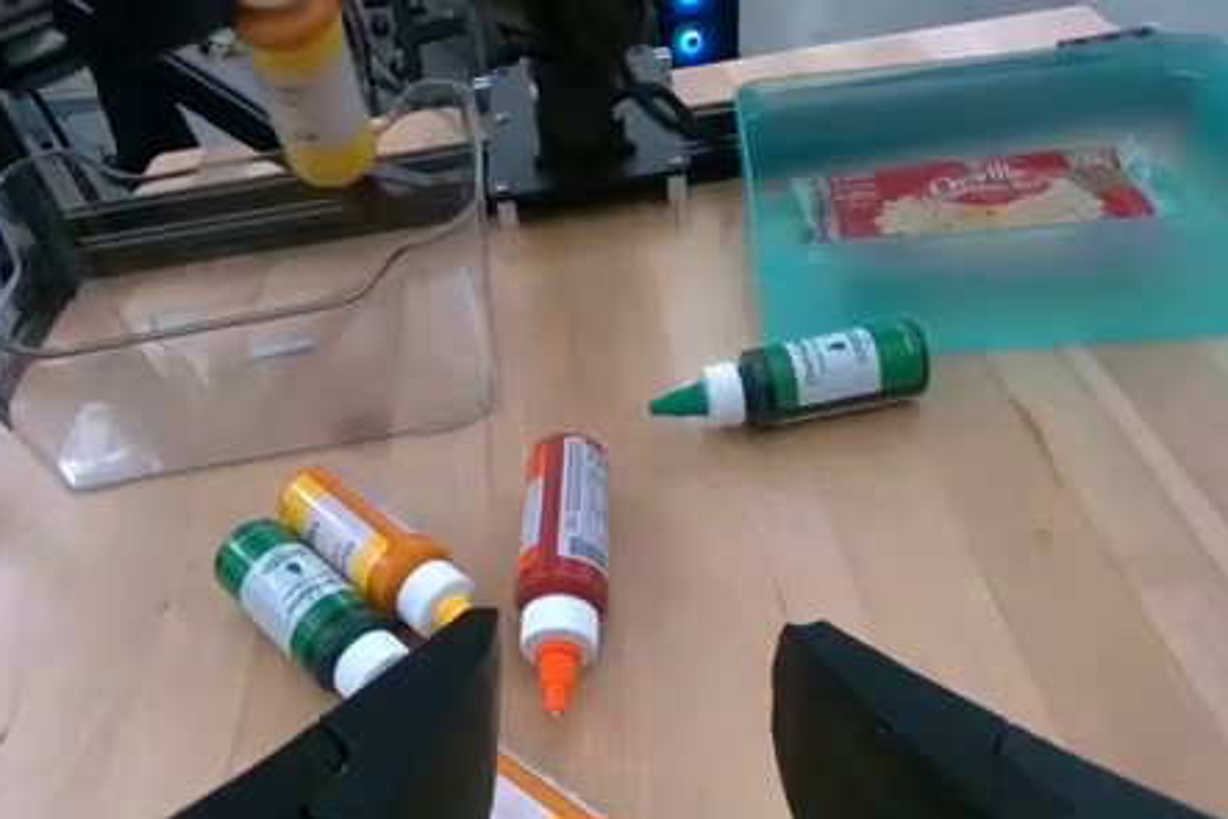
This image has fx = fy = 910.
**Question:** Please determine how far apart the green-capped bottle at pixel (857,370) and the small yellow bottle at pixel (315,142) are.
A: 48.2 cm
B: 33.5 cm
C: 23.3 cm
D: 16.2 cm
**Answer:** C: 23.3 cm

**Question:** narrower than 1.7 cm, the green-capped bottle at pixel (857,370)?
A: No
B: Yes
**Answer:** A: No

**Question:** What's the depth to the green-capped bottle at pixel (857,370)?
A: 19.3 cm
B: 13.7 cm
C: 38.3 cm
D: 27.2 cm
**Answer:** C: 38.3 cm

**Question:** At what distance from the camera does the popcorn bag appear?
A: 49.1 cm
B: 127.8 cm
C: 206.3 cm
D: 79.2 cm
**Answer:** A: 49.1 cm

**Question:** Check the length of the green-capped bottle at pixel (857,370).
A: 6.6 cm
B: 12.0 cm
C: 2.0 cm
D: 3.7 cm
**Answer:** B: 12.0 cm

